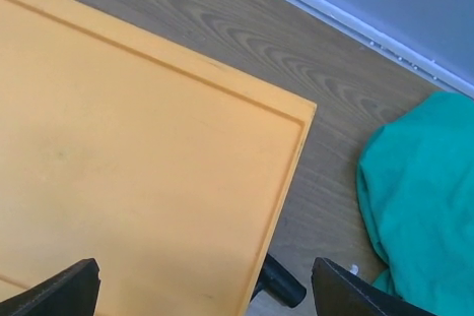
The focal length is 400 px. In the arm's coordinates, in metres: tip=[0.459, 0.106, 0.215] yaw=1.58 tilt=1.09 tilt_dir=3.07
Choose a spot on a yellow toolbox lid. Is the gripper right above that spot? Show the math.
Yellow toolbox lid: at (62, 136)
Spot straight below the gripper: (191, 276)
Error right in the image ≈ -0.066 m
Error up in the image ≈ 0.071 m
Image right, in the arm's axes = (cos(yaw), sin(yaw)) = (cos(1.58), sin(1.58)) = (-0.009, 1.000)
Image up, in the arm's axes = (-sin(yaw), cos(yaw)) = (-1.000, -0.009)
Move = error right × image right + error up × image up = -0.066 × (-0.009, 1.000) + 0.071 × (-1.000, -0.009) = (-0.070, -0.067) m
Goal = tip + move = (0.459, 0.106) + (-0.070, -0.067) = (0.389, 0.039) m
Distance to move = √((-0.070)² + (-0.067)²) = 0.097 m
Lined up (within 0.02 m)? 0.097 ≥ 0.02, so no
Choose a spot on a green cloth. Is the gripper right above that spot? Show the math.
Green cloth: at (451, 173)
Spot straight below the gripper: (191, 276)
Error right in the image ≈ 0.224 m
Error up in the image ≈ 0.091 m
Image right, in the arm's axes = (cos(yaw), sin(yaw)) = (cos(1.58), sin(1.58)) = (-0.009, 1.000)
Image up, in the arm's axes = (-sin(yaw), cos(yaw)) = (-1.000, -0.009)
Move = error right × image right + error up × image up = 0.224 × (-0.009, 1.000) + 0.091 × (-1.000, -0.009) = (-0.093, 0.223) m
Goal = tip + move = (0.459, 0.106) + (-0.093, 0.223) = (0.366, 0.329) m
Distance to move = √((-0.093)² + 0.223²) = 0.242 m
Lined up (within 0.02 m)? 0.242 ≥ 0.02, so no
